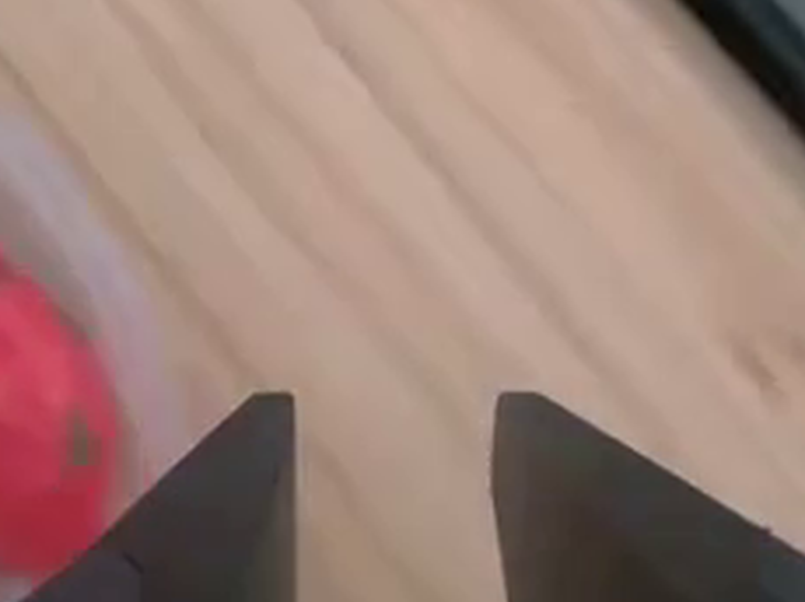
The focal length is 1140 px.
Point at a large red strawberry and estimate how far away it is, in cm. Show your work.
Pixel: (5, 421)
Edge pixels: (8, 257), (8, 575)
Apparent size = 575 - 257 = 318 px
Real size ≈ 7.2 cm
Distance = focal length × real size / apparent size = 1140 × 7.2 / 318 = 25.8 cm
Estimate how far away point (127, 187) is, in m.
0.327
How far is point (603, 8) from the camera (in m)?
0.410
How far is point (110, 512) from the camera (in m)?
0.255
